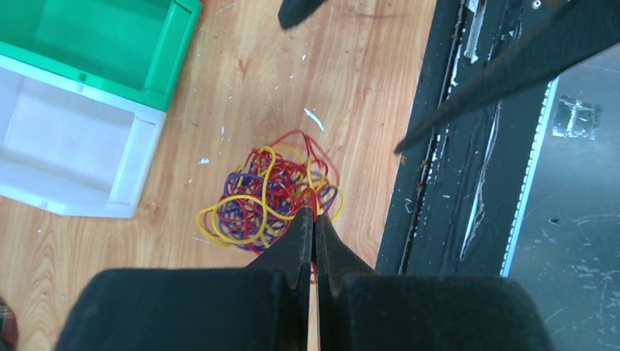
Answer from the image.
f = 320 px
**Question:** i need the depth for the surface at (572,316)
Report lengths in centimetres. Answer in JSON.
**Answer:** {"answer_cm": 39.9}

**Question:** i need the depth for the surface at (76,33)
Report lengths in centimetres. Answer in JSON.
**Answer:** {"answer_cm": 34.7}

**Question:** i need the depth for the surface at (75,279)
Report lengths in centimetres. Answer in JSON.
**Answer:** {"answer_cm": 36.9}

